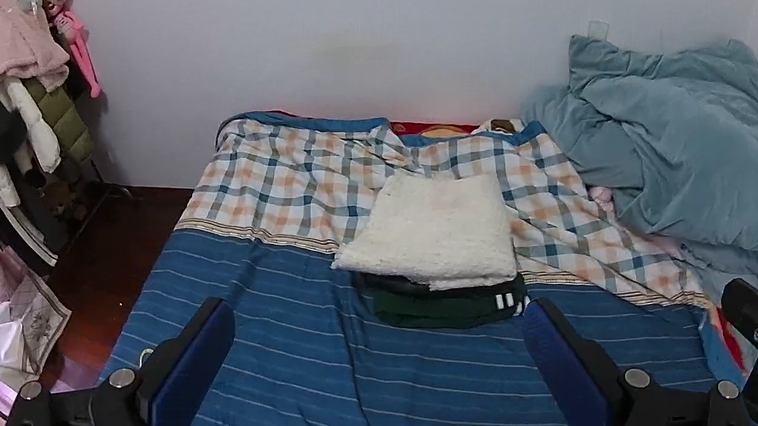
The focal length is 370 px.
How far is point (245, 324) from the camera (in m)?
0.67
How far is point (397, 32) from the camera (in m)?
1.05
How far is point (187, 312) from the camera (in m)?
0.67
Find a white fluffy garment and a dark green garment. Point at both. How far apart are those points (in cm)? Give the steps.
White fluffy garment: pixel (442, 234), depth ≈ 63.5 cm
Dark green garment: pixel (405, 304), depth ≈ 66.8 cm
Gap in the image plane ≈ 14.9 cm
Depth gap = 66.8 - 63.5 = 3.3 cm
Straight-line distance = √(gap in the image plane² + depth gap²) = √(14.9² + 3.3²) = 15.3 cm
